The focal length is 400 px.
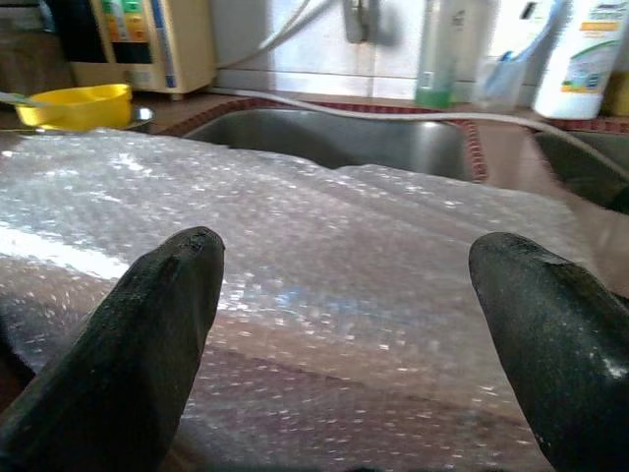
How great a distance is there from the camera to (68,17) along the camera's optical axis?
24.89 inches

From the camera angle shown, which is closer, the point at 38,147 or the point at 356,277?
the point at 356,277

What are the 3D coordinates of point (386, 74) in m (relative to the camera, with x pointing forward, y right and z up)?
(0.708, 0.134, 0.280)

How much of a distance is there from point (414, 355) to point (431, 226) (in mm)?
104

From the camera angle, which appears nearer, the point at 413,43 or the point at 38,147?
the point at 38,147

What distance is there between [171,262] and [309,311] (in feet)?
0.535

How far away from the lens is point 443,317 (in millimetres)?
208

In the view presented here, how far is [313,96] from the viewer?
0.731m

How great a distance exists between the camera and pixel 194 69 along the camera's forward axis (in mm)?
667

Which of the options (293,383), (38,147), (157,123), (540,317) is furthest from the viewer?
(157,123)

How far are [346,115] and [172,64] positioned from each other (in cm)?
29.4

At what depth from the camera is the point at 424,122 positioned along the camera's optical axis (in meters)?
0.636

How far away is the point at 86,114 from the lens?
0.452 metres

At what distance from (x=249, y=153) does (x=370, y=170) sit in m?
0.118

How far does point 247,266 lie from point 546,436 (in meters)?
0.200

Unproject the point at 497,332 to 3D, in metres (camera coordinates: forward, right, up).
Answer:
(0.089, 0.043, -0.024)

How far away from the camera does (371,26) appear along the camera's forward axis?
67.7 cm

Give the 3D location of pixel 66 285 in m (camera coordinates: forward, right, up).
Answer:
(0.289, -0.183, -0.042)

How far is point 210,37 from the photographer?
0.720 metres

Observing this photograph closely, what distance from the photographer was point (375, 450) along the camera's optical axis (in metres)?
0.277

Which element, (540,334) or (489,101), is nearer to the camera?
(540,334)

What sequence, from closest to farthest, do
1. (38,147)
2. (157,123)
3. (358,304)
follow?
(358,304)
(38,147)
(157,123)

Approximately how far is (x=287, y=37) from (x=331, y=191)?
522 mm
